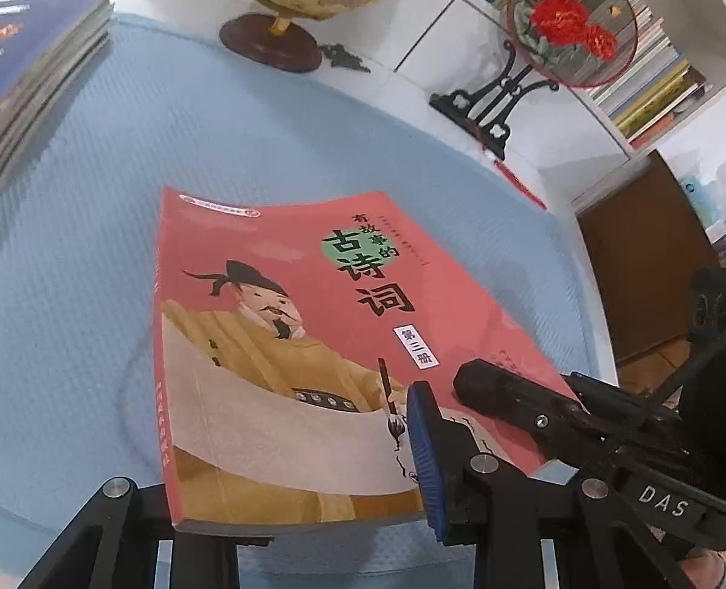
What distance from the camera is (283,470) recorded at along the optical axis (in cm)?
7.2

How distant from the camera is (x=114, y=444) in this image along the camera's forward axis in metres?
0.153

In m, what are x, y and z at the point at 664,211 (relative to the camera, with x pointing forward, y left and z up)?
(0.536, -0.583, 0.162)

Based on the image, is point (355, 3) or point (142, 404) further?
point (355, 3)

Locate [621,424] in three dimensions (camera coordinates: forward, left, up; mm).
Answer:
(148, -131, -65)

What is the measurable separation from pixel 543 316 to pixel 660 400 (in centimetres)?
26.7

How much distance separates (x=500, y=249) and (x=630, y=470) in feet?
1.171

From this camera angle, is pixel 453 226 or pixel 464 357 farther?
pixel 453 226

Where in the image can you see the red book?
(299, 353)

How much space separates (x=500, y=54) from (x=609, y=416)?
55.8cm

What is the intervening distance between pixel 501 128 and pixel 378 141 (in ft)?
0.939

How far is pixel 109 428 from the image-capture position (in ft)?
0.507

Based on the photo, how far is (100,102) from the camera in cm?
22.4

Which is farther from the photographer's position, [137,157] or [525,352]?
[137,157]

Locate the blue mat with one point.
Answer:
[25,329]

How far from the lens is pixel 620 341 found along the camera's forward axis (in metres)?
0.567

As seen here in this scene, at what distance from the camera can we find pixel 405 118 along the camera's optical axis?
46.5 cm

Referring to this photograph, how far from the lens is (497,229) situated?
436 millimetres

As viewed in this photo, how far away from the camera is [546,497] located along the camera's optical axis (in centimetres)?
6.7
